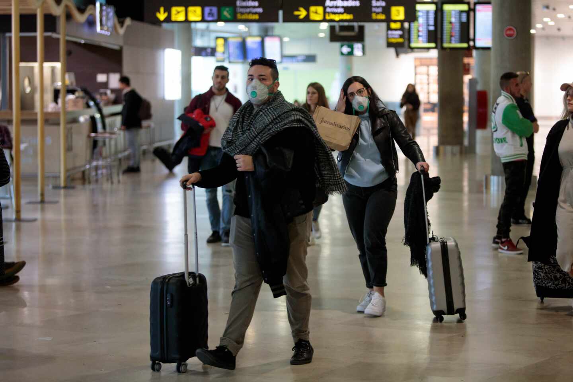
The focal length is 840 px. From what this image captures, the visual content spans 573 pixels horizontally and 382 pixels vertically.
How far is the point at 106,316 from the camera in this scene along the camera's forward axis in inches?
213

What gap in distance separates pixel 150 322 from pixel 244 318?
0.49 metres

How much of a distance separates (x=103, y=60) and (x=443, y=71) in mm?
8131

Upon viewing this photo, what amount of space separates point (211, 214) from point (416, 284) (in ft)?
8.53

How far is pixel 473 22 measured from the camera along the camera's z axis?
671 inches

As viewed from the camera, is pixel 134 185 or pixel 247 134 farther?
pixel 134 185

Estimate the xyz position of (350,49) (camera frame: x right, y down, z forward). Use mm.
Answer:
(2333, -5182, 30562)

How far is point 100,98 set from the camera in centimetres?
1897

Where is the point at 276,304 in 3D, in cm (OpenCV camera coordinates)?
(-7, 78, 573)

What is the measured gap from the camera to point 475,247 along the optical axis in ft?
25.7

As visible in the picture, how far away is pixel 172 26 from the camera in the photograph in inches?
1099

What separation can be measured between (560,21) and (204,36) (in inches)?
624

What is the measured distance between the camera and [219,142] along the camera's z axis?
7875 mm

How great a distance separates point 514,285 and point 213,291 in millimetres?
2255

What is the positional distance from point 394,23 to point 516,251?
11090 mm

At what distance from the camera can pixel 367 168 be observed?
532 cm

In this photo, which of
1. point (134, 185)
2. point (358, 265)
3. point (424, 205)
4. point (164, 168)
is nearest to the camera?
point (424, 205)

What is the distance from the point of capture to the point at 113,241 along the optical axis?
27.5 ft

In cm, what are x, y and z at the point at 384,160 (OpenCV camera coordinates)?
(62, -19, 530)

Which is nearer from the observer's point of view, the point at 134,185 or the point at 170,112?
the point at 134,185

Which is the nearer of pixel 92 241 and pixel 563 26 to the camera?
pixel 92 241

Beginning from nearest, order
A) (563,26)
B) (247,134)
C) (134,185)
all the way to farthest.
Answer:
(247,134) → (134,185) → (563,26)

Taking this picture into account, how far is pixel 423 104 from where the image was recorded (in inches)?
1679
